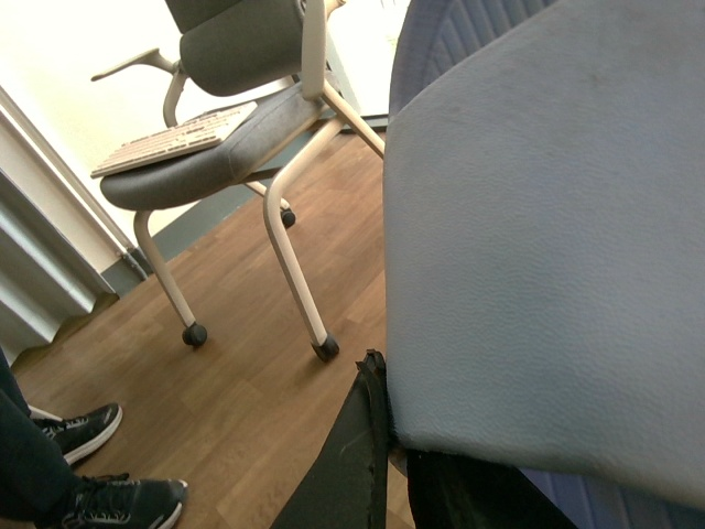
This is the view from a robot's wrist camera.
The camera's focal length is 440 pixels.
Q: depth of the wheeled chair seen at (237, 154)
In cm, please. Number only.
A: 68.8
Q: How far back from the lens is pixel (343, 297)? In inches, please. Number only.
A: 41.5
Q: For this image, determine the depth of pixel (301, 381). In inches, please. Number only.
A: 35.2
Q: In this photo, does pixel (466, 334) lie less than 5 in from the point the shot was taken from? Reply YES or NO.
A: YES
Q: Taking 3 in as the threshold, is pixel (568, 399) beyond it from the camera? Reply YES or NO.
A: NO
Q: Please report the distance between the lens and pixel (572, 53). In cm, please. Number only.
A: 6.4
